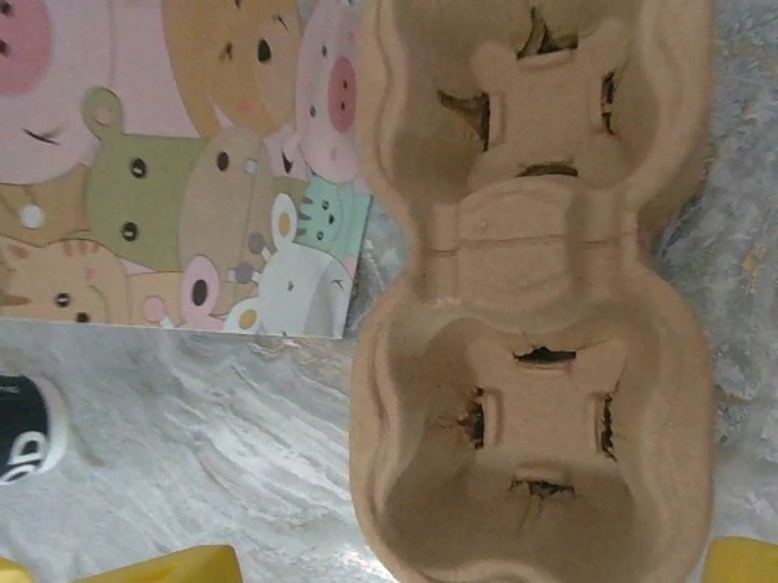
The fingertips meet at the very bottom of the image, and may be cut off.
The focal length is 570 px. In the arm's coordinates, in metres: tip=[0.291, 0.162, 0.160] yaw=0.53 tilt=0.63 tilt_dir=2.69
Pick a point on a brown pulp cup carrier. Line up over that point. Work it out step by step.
Brown pulp cup carrier: at (534, 418)
Going straight down, the gripper lands at: (592, 475)
Offset right in the picture ~ -0.020 m
Offset up in the picture ~ 0.020 m
Picture right, in the arm's axes = (cos(yaw), sin(yaw)) = (cos(0.53), sin(0.53)) = (0.863, 0.506)
Picture up, in the arm's axes = (-sin(yaw), cos(yaw)) = (-0.506, 0.863)
Move = offset right * picture right + offset up * picture up = -0.020 * (0.863, 0.506) + 0.020 * (-0.506, 0.863) = (-0.027, 0.007) m
New position = tip + move = (0.291, 0.162) + (-0.027, 0.007) = (0.264, 0.169) m
Distance to move = sqrt((-0.027)**2 + 0.007**2) = 0.028 m
Already lined up (within 0.02 m)? 0.028 >= 0.02, so no
